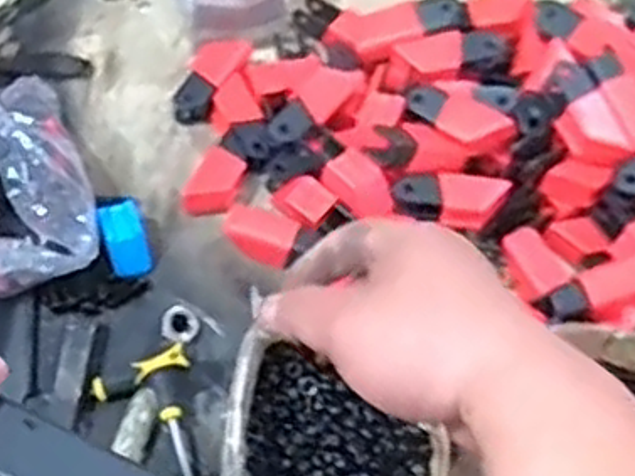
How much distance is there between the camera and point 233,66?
90.8 centimetres

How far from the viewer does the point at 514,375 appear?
0.373 meters

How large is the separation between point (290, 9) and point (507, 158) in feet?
0.788

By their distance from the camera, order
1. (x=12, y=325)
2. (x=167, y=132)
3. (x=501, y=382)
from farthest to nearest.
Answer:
(x=167, y=132)
(x=12, y=325)
(x=501, y=382)

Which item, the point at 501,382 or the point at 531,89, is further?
the point at 531,89

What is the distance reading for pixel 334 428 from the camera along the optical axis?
0.723 m

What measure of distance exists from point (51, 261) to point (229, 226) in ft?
0.485

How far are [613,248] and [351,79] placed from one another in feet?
0.817

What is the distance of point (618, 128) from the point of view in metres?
0.815

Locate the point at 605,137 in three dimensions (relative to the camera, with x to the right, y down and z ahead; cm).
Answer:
(21.3, -7.4, 81.5)

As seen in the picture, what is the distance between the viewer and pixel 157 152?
0.867 metres

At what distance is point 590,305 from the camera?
763 millimetres

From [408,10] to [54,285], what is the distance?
0.370 meters

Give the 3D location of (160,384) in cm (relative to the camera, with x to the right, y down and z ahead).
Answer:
(-11.2, 10.5, 73.8)

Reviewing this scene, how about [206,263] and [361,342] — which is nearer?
[361,342]

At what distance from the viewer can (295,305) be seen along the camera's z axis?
460 mm

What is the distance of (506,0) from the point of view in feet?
3.024

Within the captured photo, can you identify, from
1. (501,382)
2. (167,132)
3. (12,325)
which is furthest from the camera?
(167,132)

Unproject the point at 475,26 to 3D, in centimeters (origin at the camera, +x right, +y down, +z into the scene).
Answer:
(13.0, -17.5, 90.3)

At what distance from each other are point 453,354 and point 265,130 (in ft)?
1.549

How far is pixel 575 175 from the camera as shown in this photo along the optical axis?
2.709ft

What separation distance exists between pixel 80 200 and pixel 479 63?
0.350 m

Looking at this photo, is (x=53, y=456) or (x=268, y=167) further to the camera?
(x=268, y=167)
